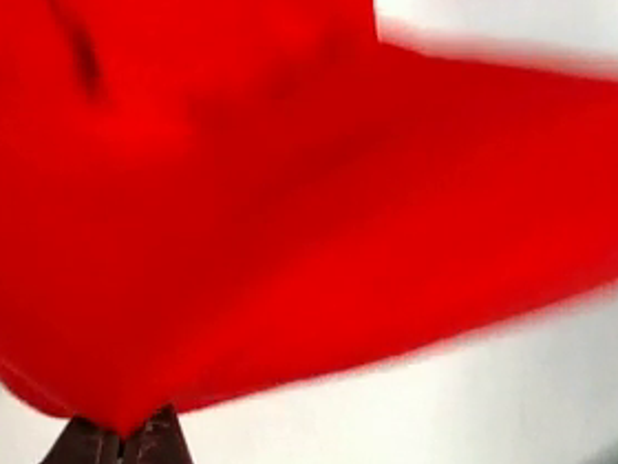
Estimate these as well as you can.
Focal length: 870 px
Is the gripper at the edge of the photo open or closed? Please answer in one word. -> Closed
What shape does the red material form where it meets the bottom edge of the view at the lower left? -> The red material narrows to a downward point, resembling a V shape.
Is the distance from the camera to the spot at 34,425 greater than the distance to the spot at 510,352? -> no
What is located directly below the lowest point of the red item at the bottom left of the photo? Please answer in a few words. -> The dark gripper fingers
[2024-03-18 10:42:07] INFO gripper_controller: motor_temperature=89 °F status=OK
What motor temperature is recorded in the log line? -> The recorded motor temperature is 89 °F.
